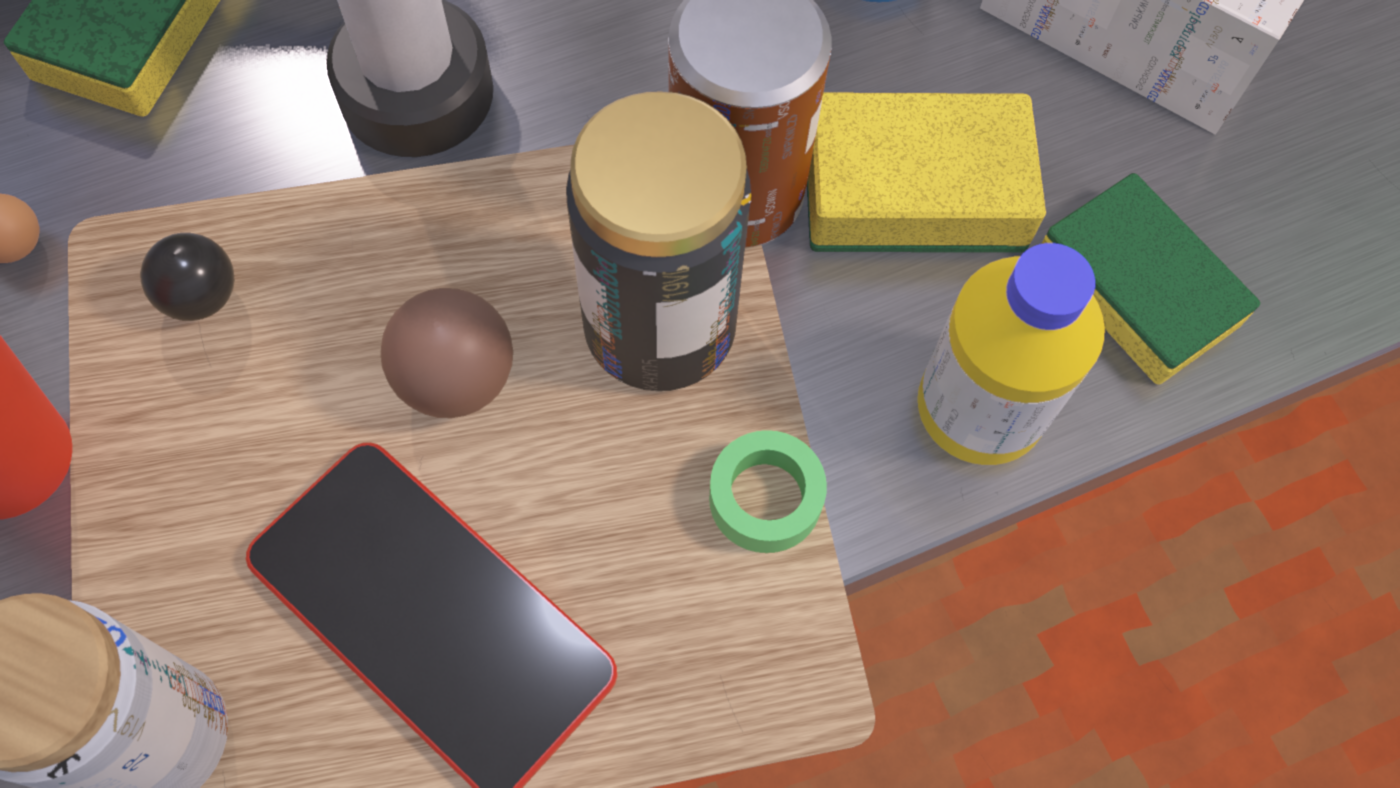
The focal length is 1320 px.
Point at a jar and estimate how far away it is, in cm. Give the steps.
Position in the image: (658, 237)
Opposite edges: (572, 241), (745, 241)
Apparent size = 745 − 572 = 173 px
True size ≈ 6.6 cm
Distance = focal length × true size / apparent size = 1320 × 6.6 / 173 = 50.4 cm
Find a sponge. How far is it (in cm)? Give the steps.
Position in the image: (1154, 278)
Opposite edges: (1083, 206), (1211, 346)
Apparent size = √((1211 − 1083)² + (346 − 206)²) = 190 px
True size ≈ 8.7 cm
Distance = focal length × true size / apparent size = 1320 × 8.7 / 190 = 60.4 cm
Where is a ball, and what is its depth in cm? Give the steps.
Position in the image: (187, 276)
Opposite edges: (187, 233), (187, 320)
Apparent size = 320 − 233 = 87 px
True size ≈ 3.8 cm
Distance = focal length × true size / apparent size = 1320 × 3.8 / 87 = 57.7 cm
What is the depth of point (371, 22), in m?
0.57
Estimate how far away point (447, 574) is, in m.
0.56
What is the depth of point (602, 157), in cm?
48.6
